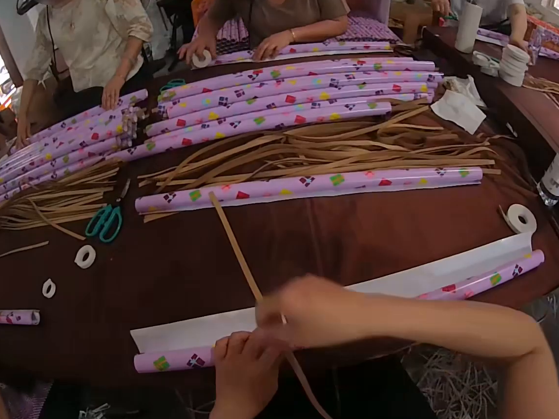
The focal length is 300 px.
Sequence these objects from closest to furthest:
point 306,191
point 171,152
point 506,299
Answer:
1. point 506,299
2. point 306,191
3. point 171,152

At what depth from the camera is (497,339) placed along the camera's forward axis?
0.728 ft

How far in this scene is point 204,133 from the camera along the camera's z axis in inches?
25.94

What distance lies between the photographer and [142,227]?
550 mm

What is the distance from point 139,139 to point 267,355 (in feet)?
2.24

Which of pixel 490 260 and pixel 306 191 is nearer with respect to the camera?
pixel 490 260

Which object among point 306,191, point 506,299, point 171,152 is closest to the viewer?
point 506,299

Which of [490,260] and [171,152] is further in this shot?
[171,152]

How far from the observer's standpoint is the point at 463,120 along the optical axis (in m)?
0.64

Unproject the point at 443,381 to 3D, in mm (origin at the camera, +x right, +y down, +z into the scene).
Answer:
(620, 664, 889)

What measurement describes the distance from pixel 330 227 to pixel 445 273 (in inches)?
8.01

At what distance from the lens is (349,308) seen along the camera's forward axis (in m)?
0.27

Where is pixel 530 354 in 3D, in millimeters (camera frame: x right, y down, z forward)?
(253, 146, 197)

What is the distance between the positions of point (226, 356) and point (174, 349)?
0.09 m

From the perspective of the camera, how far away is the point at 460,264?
16.22 inches

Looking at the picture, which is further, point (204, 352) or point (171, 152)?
point (171, 152)

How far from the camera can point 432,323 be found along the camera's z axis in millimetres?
247

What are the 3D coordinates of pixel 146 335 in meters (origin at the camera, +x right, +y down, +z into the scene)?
(-0.199, 0.179, 0.381)

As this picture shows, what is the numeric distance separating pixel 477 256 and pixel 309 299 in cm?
32.8

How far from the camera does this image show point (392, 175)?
529 millimetres

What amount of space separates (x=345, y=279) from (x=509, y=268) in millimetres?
281

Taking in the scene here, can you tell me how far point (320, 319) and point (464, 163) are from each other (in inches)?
18.81

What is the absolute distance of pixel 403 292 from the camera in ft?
1.27
